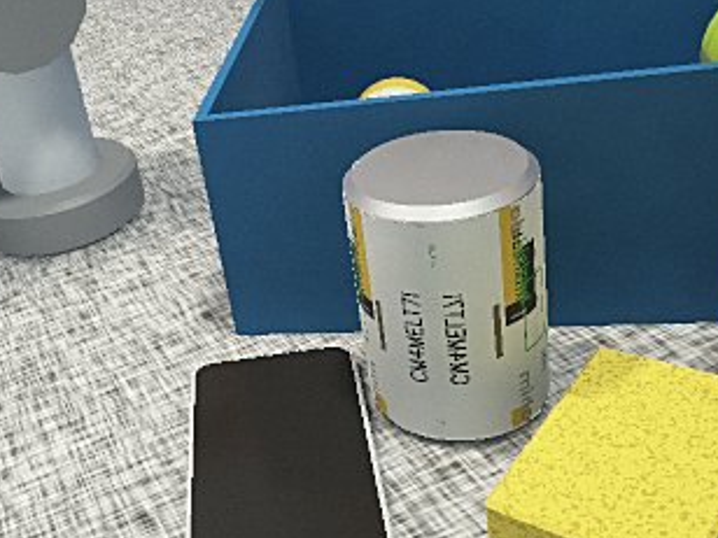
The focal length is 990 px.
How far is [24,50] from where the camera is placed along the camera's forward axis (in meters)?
0.544

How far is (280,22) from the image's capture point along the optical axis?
65.0 cm

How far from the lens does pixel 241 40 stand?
1.770ft

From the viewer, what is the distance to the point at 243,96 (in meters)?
0.529

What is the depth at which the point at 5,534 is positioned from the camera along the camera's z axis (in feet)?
1.317

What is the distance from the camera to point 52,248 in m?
0.598

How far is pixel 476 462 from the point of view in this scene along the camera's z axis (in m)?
0.420

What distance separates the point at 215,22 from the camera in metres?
0.989
